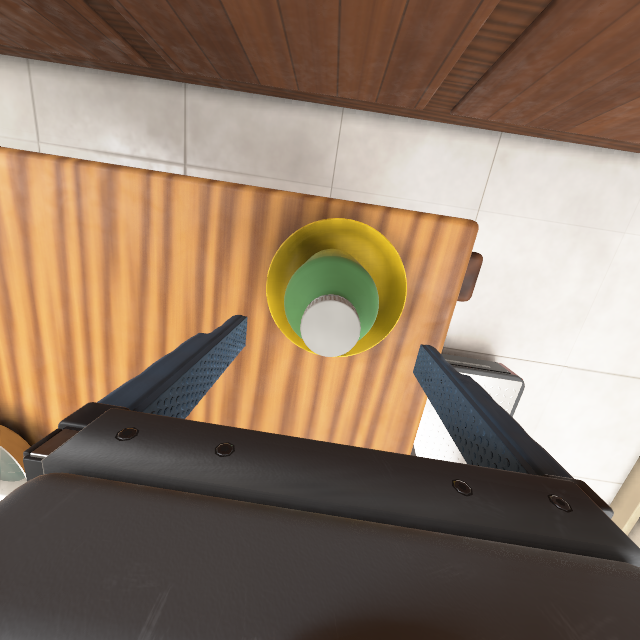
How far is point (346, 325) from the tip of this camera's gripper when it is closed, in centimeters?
3.3

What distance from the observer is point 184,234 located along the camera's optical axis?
1.276ft

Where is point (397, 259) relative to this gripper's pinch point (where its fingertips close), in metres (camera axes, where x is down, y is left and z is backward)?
(-0.093, -0.087, -0.132)

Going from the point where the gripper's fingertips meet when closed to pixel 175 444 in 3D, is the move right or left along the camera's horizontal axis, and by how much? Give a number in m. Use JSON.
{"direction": "left", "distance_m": 0.043}

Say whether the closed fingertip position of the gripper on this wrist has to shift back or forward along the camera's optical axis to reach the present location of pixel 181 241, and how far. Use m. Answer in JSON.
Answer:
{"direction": "forward", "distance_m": 0.185}

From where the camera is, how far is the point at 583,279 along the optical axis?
3.519 feet

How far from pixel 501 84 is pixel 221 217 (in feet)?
2.55

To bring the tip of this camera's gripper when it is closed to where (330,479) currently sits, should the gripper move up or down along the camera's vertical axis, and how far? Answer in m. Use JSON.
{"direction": "down", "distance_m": 0.018}

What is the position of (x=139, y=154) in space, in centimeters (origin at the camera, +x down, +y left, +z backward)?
(-61.2, 66.7, -101.6)

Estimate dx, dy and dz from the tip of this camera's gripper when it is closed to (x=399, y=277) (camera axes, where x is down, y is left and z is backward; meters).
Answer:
(-0.073, -0.093, -0.145)

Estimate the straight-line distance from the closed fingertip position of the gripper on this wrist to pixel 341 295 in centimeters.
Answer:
3.8

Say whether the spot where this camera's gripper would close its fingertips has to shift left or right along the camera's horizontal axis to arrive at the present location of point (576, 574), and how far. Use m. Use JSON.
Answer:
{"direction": "right", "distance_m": 0.039}

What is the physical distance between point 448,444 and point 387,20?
127.2 cm

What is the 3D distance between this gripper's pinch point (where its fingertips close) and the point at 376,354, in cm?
23.8

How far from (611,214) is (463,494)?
4.774ft

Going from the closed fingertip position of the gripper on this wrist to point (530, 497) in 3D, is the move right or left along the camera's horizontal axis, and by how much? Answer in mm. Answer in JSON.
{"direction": "right", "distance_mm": 43}

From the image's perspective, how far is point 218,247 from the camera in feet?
1.29

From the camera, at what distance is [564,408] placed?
1.24m

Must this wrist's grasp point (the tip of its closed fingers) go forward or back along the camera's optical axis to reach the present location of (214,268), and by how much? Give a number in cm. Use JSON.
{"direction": "forward", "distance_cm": 19.4}

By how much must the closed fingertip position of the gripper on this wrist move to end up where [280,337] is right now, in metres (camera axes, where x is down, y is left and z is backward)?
(0.009, 0.070, -0.220)
